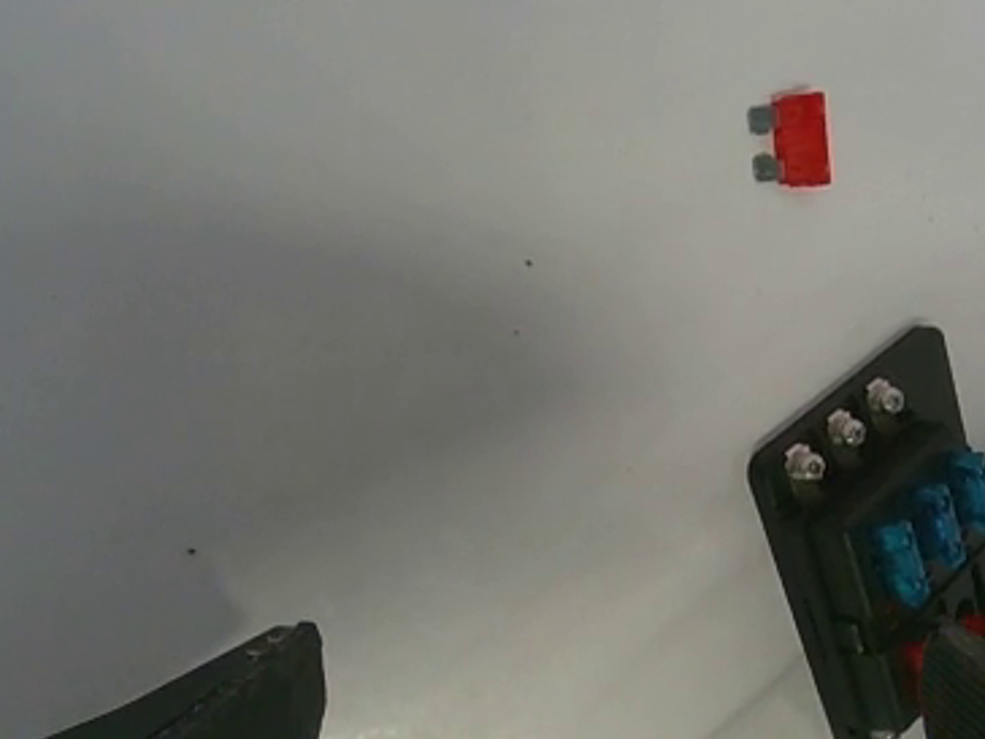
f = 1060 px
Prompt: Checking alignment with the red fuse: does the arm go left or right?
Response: right

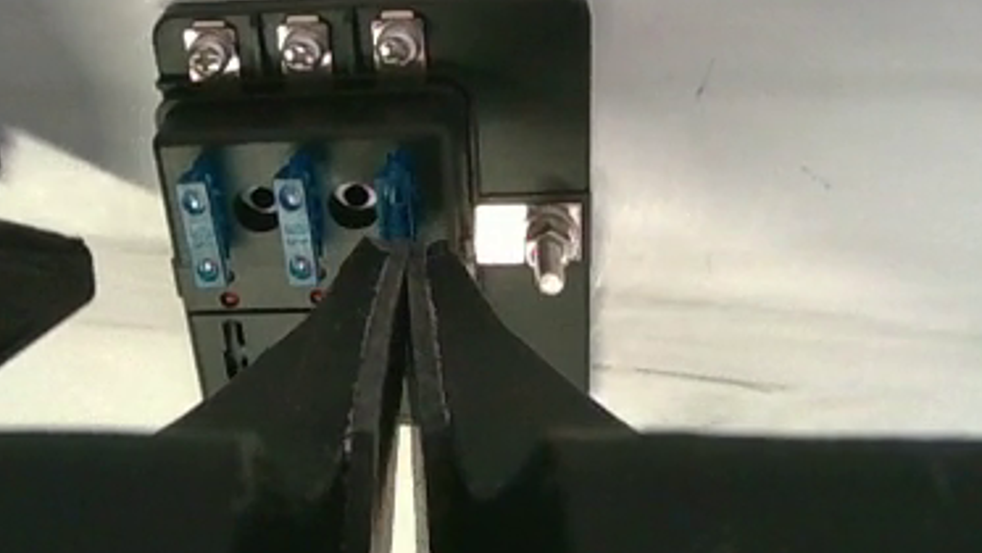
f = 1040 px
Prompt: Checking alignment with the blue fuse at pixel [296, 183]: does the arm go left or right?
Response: left

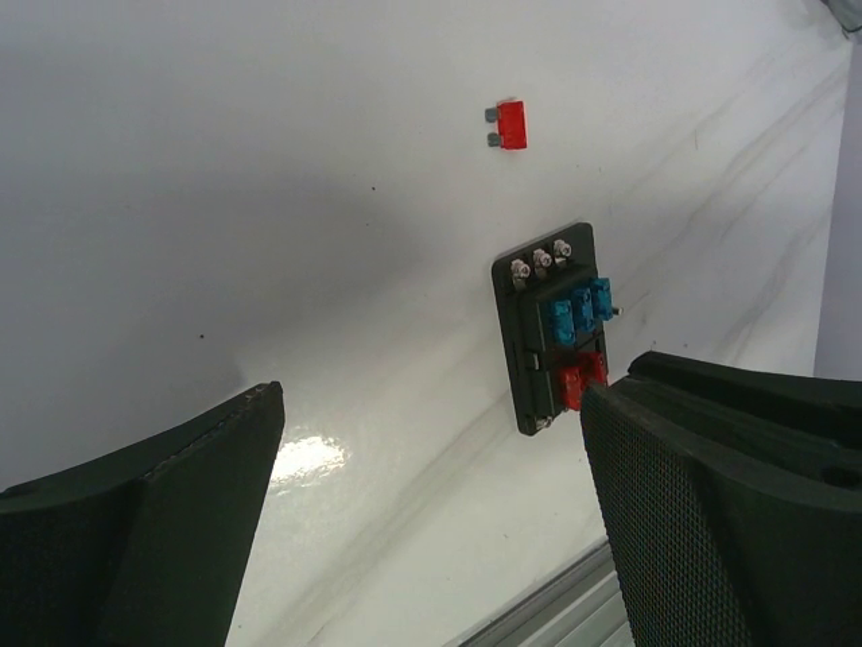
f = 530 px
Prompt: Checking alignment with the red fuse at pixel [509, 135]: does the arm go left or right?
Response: right

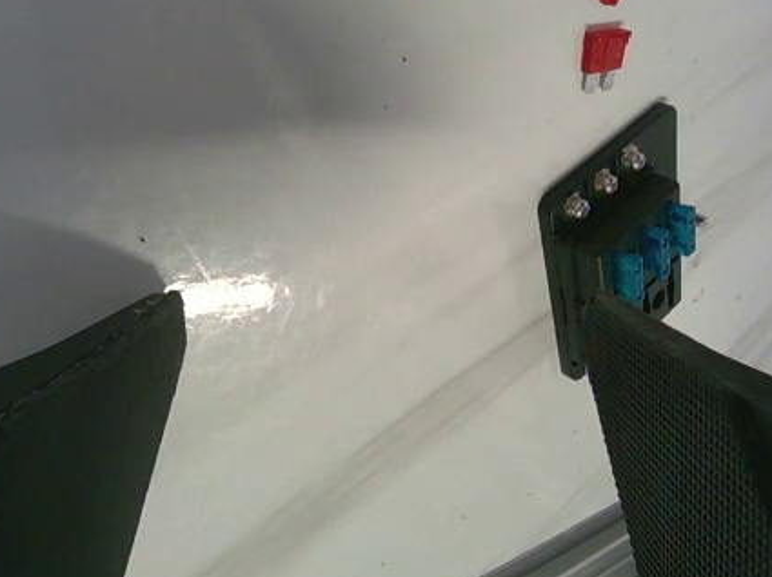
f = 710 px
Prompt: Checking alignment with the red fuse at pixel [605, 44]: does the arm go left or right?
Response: right

